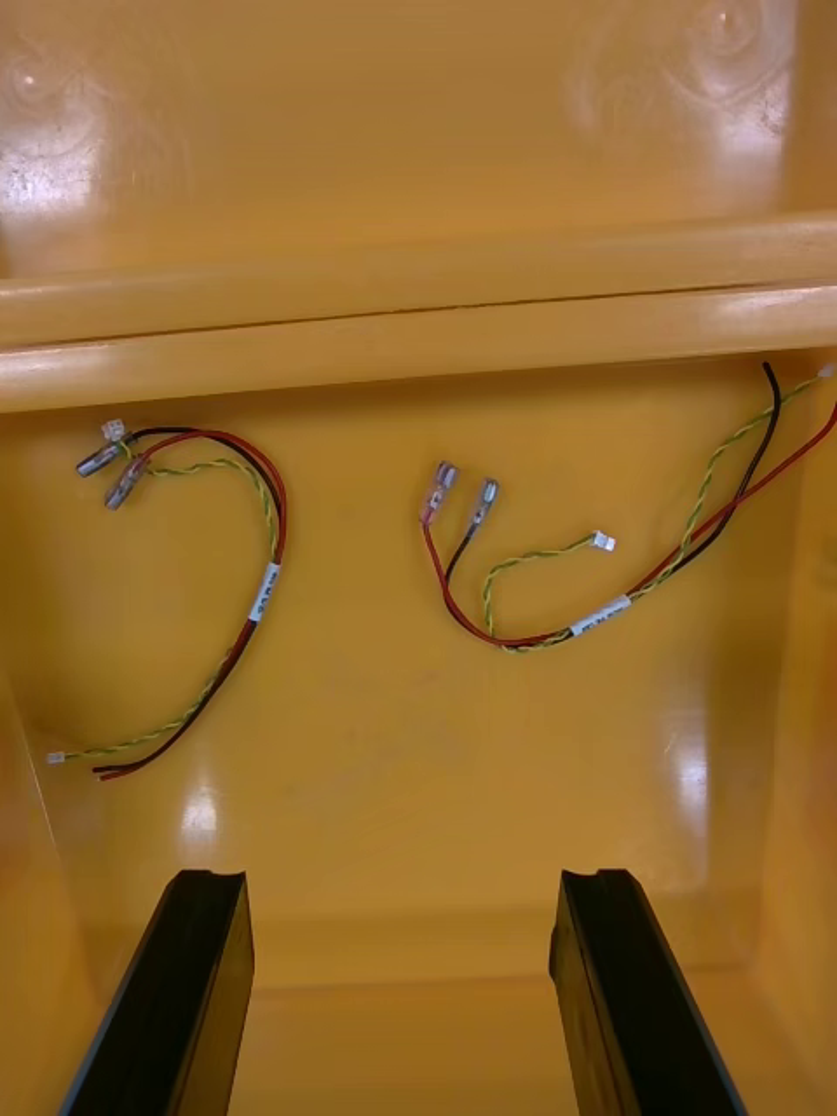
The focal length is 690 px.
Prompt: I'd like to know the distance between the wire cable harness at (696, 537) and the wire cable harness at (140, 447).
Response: About 19.9cm, straight-line.

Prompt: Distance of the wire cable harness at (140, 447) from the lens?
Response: Close to 23.5cm.

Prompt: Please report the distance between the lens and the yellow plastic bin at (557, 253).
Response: 16.0cm from the camera.

